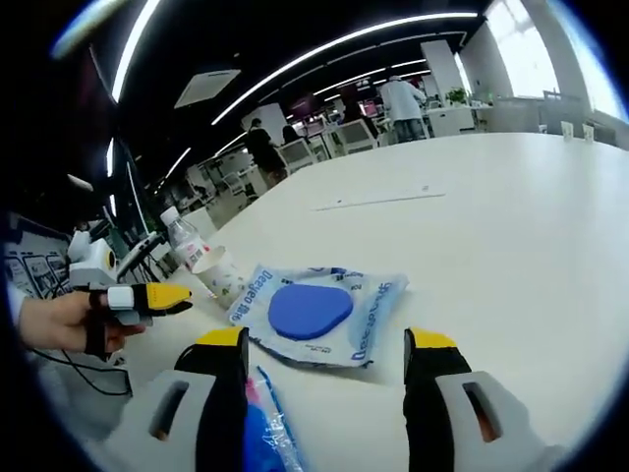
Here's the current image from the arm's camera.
the packet @ (318, 312) depth from viewpoint: 21.1 cm
viewer distance to the thin strip @ (373, 201): 41.2 cm
line length pixel (466, 195) to the thin strip @ (373, 201): 18.8 cm
direct distance the packet @ (318, 312)–pixel (400, 224): 18.8 cm
distance between pixel (230, 232) and pixel (264, 108): 550.8 cm
camera depth of pixel (460, 97): 207.6 cm
